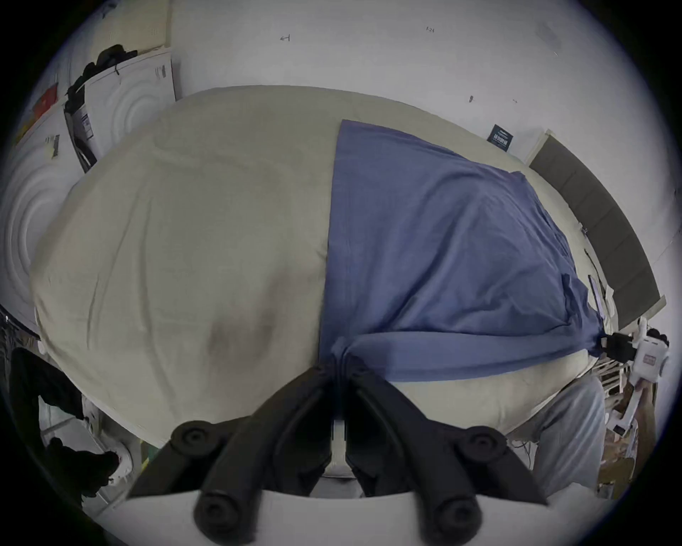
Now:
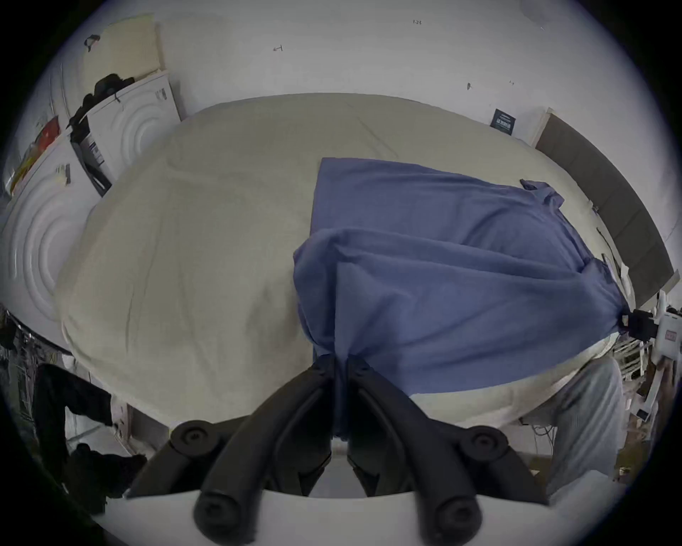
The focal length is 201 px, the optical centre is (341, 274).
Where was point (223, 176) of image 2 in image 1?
[205, 158]
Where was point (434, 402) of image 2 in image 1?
hidden
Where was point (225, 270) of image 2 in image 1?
[191, 263]
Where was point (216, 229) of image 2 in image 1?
[187, 215]
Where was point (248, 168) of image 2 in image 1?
[232, 152]
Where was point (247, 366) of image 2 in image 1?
[208, 379]
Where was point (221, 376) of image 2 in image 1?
[179, 387]
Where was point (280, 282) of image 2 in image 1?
[252, 282]
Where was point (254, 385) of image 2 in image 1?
[215, 402]
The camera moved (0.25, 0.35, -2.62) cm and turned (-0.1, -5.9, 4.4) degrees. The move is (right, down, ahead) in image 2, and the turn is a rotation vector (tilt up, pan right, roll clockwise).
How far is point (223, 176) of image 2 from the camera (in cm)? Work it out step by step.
Same point in image 1: (205, 158)
Lens distortion: too large to triangulate
Depth ≈ 26.5 cm
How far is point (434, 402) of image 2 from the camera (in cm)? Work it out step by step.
Same point in image 1: hidden, so can't triangulate
Depth ≈ 13.2 cm
